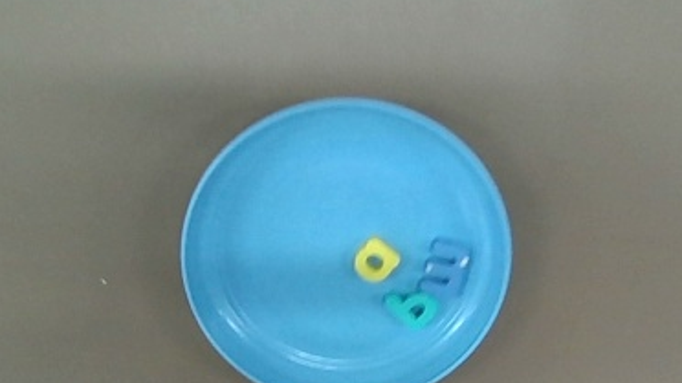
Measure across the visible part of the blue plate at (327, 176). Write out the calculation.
True size ≈ 19.6 cm
Edges: (182, 252), (510, 252)
Size in the image = 510 - 182 = 328 px
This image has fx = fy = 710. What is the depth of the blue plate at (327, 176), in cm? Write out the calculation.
Distance from the camera = focal length * true size / size in the image = 710 * 19.6 / 328 = 42.4 cm
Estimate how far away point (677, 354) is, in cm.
49.4
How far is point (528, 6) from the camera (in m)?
0.398
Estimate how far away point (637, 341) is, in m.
0.488
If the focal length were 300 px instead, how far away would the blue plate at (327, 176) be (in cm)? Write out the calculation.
Distance from the camera = focal length * true size / size in the image = 300 * 19.6 / 328 = 17.9 cm
